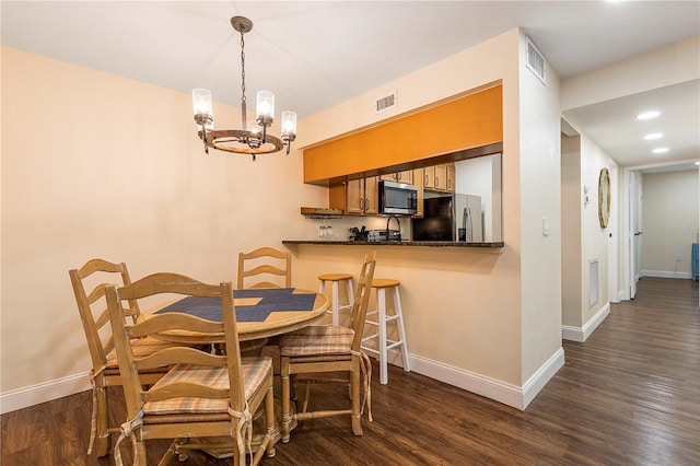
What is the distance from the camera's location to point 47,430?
6.51 feet

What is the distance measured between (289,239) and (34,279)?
2.17m

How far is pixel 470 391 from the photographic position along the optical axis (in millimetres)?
2348

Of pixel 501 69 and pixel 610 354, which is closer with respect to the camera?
pixel 501 69

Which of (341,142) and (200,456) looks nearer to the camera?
(200,456)

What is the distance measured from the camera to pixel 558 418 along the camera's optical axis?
6.53 ft

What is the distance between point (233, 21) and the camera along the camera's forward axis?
2.01 metres

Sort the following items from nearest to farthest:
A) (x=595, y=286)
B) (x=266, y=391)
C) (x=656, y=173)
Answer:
(x=266, y=391), (x=595, y=286), (x=656, y=173)

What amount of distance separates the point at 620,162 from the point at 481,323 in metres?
4.49

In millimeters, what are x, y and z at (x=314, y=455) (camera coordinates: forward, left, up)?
(1698, 188, -1177)

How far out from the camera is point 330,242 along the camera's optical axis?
10.7 feet

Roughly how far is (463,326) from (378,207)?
6.93ft

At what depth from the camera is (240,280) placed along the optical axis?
8.99 feet

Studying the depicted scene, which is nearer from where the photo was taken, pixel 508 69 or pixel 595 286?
pixel 508 69

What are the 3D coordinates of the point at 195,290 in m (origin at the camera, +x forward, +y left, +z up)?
(1.16, 0.56, -0.21)

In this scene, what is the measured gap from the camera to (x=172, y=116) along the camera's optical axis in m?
2.96

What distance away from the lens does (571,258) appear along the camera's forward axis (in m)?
3.41

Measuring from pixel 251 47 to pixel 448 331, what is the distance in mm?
2585

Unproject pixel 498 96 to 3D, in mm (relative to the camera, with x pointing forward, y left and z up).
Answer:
(2256, -1041, 957)

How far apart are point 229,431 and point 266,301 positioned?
82 centimetres

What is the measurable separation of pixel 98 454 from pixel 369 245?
222cm

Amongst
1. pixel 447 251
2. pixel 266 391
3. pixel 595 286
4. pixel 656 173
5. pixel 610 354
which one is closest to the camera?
pixel 266 391

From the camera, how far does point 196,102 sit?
1837mm
